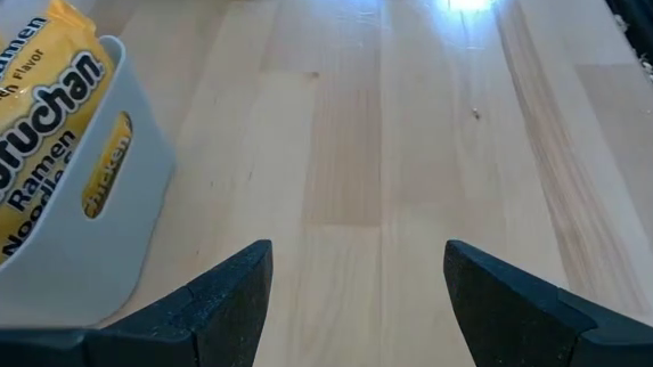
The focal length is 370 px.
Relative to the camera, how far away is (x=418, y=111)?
0.258 metres

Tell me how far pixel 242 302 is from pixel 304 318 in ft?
0.377

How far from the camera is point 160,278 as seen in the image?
20.2 centimetres

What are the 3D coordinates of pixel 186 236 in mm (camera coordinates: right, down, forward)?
(-83, 31, 215)

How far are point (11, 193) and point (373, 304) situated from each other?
160mm

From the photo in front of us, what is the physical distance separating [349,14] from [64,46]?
0.239 m

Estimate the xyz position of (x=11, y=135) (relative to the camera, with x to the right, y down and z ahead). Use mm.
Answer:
(-112, -17, 129)

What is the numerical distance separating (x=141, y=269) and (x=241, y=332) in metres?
0.154

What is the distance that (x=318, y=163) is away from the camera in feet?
0.782

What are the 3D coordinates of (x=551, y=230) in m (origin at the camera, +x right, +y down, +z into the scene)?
(0.124, 0.026, 0.203)

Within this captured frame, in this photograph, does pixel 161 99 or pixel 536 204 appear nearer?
pixel 536 204

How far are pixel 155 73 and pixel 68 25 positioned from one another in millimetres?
153

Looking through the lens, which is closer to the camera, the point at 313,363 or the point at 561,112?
the point at 313,363

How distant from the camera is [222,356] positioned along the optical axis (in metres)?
0.069

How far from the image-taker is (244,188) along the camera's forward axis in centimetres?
23.2

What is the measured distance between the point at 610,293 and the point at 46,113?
266 millimetres

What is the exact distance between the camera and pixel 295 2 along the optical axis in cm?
34.3

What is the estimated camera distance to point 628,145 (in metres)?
0.232

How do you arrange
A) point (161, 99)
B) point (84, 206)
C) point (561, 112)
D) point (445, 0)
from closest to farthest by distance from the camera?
1. point (84, 206)
2. point (561, 112)
3. point (161, 99)
4. point (445, 0)

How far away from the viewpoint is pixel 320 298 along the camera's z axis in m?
0.191

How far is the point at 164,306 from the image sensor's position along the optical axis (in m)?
0.065

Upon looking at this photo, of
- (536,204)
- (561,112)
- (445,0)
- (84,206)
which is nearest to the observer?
(84,206)

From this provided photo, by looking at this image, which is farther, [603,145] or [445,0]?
[445,0]
